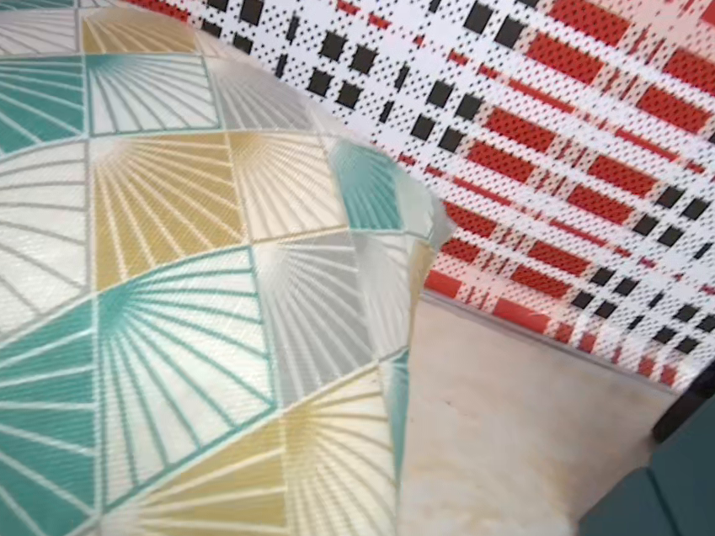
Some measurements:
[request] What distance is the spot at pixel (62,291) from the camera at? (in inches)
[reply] 7.9 in
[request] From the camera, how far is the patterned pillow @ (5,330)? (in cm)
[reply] 19.1 cm
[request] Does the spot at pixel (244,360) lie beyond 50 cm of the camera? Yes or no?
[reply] no
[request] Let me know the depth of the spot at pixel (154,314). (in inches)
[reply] 8.2 in
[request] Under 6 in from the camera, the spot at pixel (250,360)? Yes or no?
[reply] no
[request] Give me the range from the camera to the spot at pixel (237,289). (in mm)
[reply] 232 mm
